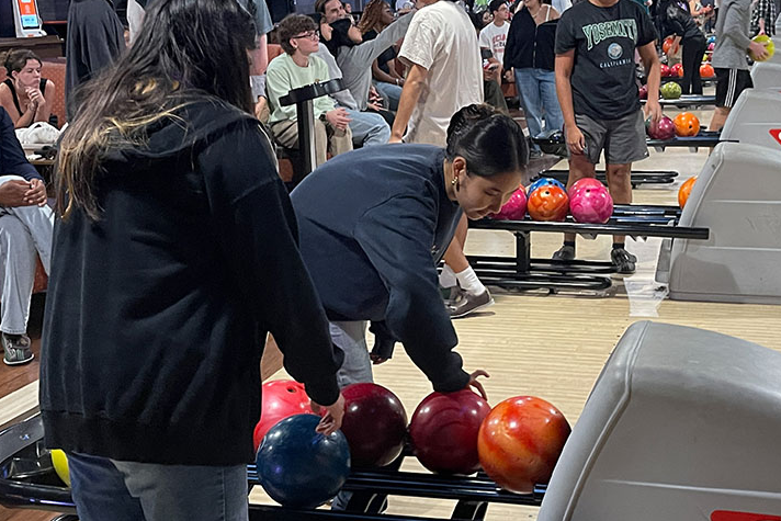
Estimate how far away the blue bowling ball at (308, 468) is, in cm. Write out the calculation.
Opposite edges: (302, 413), (302, 509)
Physical span ≈ 20.2 cm
Span in pixels = 509 − 413 = 96 px
Focal length ≈ 1020 px
Depth = focal length × physical span / span in pixels = 1020 × 20.2 / 96 = 214.6 cm
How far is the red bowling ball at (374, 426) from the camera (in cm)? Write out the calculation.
Opposite edges: (373, 382), (373, 470)
Physical span ≈ 20.4 cm
Span in pixels = 470 − 382 = 88 px
Depth = focal length × physical span / span in pixels = 1020 × 20.4 / 88 = 236.5 cm
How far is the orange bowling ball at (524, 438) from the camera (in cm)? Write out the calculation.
Opposite edges: (523, 395), (523, 494)
Physical span ≈ 21.1 cm
Span in pixels = 494 − 395 = 99 px
Depth = focal length × physical span / span in pixels = 1020 × 21.1 / 99 = 217.4 cm
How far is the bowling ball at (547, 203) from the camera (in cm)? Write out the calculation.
Opposite edges: (526, 203), (568, 203)
Physical span ≈ 19.1 cm
Span in pixels = 568 − 526 = 42 px
Depth = focal length × physical span / span in pixels = 1020 × 19.1 / 42 = 463.9 cm
